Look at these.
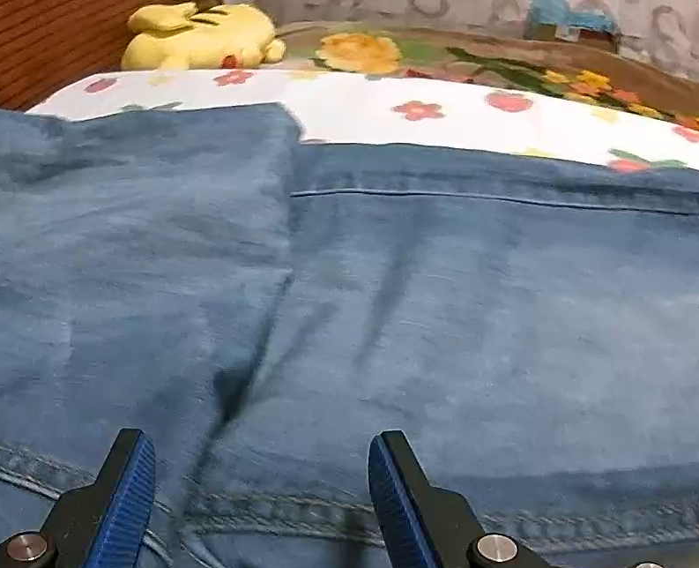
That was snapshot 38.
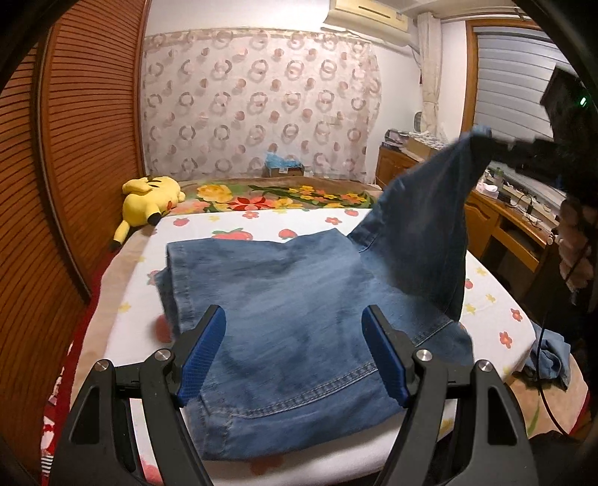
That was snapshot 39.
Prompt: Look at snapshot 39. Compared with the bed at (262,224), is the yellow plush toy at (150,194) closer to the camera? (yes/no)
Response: no

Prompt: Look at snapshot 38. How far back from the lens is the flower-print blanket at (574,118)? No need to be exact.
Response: 46 centimeters

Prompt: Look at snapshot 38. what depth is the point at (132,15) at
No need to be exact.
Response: 114 centimeters

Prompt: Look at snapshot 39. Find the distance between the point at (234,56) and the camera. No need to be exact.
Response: 153 centimeters

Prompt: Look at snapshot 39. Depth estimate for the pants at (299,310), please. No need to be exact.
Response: 23 centimeters

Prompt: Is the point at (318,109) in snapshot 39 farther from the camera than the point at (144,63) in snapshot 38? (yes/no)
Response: yes

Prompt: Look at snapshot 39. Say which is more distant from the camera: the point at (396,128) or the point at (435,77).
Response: the point at (396,128)

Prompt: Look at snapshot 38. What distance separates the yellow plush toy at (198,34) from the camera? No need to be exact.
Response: 115 centimeters

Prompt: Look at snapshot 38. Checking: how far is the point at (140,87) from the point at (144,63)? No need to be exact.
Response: 63 centimeters

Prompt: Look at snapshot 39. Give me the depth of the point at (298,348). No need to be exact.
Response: 19 centimeters

